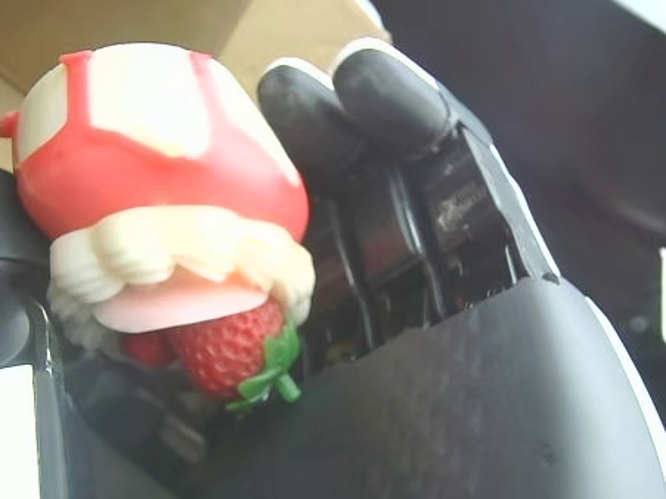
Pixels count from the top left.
Operator: Please tell me the depth of the surface at 575,33 as seen from the camera. Use millimeters. Roughly is fine. Just the number.
Robot: 379
Operator: Estimate the camera's range to the surface at 578,0. Use millimeters. Roughly is fine. Just the number.
Robot: 368
Operator: Which has the larger depth value, the surface at 40,47 or the surface at 663,64?
Robot: surface at 663,64
Operator: Tell me the distance from the viewpoint to the surface at 263,39. Use millimeters. Roughly is fine. Just the number.
Robot: 237
